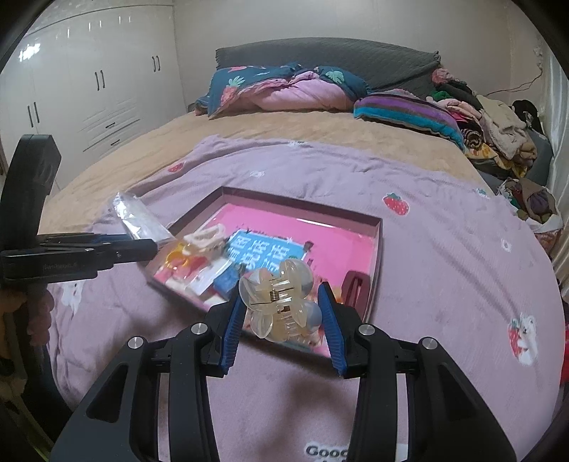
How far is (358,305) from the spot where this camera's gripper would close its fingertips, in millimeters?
126

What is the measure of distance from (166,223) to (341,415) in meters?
0.41

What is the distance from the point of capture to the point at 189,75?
2037mm

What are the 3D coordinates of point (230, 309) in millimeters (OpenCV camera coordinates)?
(-23, 33, 89)

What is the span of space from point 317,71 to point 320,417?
148.8cm

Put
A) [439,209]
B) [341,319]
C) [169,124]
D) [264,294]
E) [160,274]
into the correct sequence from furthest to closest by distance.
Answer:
[169,124] > [439,209] > [160,274] > [264,294] > [341,319]

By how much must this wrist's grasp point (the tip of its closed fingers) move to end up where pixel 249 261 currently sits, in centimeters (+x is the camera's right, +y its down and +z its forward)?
(-4.8, 0.3, 17.4)

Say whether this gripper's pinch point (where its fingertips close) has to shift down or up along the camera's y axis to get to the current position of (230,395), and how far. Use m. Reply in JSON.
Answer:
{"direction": "down", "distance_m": 0.126}

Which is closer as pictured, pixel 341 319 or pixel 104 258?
pixel 341 319

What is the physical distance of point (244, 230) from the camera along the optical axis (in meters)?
0.36

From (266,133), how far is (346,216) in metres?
0.60

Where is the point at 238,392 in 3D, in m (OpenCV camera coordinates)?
(-0.045, 0.159, 0.174)

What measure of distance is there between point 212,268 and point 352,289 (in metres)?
0.18

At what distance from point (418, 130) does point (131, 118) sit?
2594 mm

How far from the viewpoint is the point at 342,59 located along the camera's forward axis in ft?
4.55

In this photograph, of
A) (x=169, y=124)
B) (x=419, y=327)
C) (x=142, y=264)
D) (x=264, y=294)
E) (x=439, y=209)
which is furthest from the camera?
(x=169, y=124)

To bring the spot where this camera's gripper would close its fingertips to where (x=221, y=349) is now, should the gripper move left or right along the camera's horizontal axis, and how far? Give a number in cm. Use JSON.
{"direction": "left", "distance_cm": 2.3}

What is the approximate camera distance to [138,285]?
0.27 m

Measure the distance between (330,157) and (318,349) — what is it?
19.27 inches

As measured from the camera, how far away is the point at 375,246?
300mm

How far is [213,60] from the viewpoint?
6.061ft

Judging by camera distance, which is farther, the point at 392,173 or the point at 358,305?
the point at 392,173

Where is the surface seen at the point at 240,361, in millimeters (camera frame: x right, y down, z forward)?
(-44, 134, 198)

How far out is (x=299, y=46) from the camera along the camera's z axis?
1.44 metres

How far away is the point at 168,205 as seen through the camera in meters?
0.42

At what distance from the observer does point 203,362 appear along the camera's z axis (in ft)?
0.20

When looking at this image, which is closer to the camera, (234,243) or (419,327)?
(419,327)
